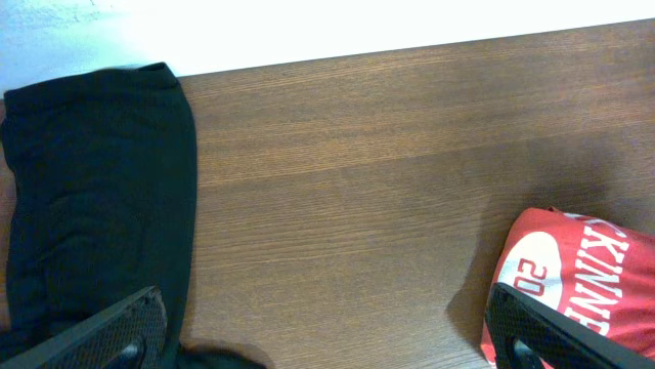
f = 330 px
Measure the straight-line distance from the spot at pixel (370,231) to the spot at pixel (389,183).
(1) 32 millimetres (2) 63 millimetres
(2) 63 millimetres
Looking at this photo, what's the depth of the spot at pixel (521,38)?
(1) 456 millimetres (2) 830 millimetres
(1) 456 millimetres
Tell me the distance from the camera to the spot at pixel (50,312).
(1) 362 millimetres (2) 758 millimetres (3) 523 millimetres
(1) 362 millimetres
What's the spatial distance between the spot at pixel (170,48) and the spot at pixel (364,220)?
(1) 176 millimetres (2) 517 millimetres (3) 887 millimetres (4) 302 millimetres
(4) 302 millimetres
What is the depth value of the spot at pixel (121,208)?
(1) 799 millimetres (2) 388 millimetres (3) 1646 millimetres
(2) 388 millimetres
